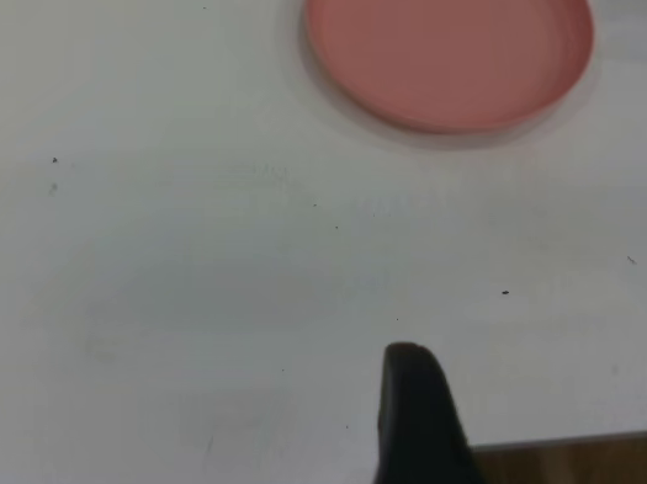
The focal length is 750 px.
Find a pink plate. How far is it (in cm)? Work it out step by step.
Location: (451, 25)
Endpoints: (308, 26), (592, 26)
Size in pixels = 592 − 308 = 284 px
Physical size ≈ 17.4 cm
Depth = focal length × physical size ÷ size in pixels = 750 × 17.4 ÷ 284 = 46.0 cm
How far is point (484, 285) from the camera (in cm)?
38.2
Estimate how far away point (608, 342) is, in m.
0.37
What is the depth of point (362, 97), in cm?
43.9
